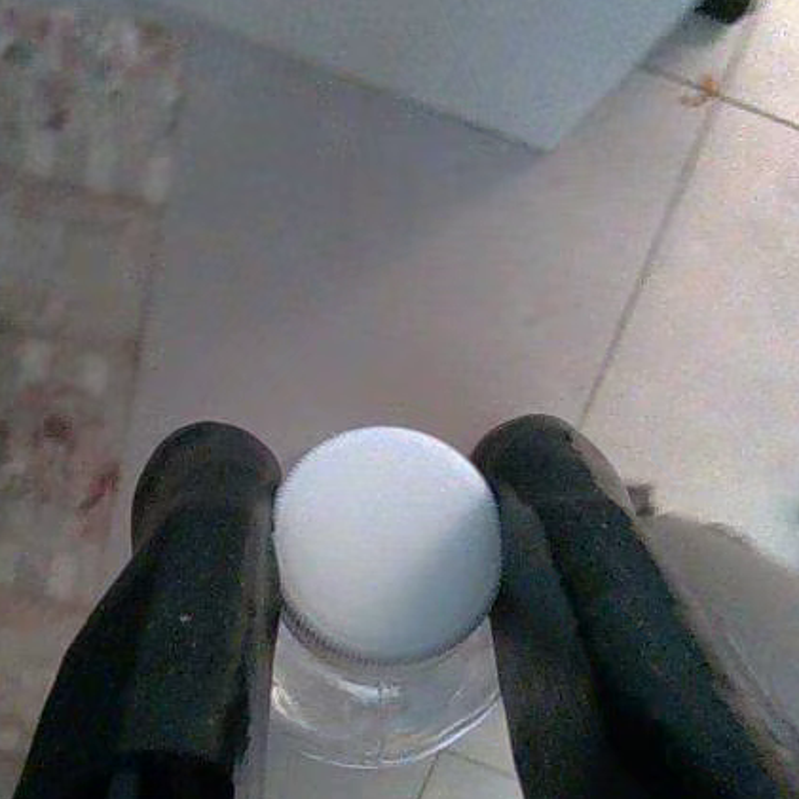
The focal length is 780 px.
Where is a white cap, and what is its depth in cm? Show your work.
Pixel: (386, 517)
Endpoints: (387, 427), (387, 661)
Apparent span = 661 - 427 = 234 px
True span: about 2.6 cm
Depth = focal length * true span / apparent span = 780 * 2.6 / 234 = 8.7 cm
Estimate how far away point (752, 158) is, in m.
0.625
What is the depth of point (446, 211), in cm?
63.2
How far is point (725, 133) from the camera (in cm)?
62.3
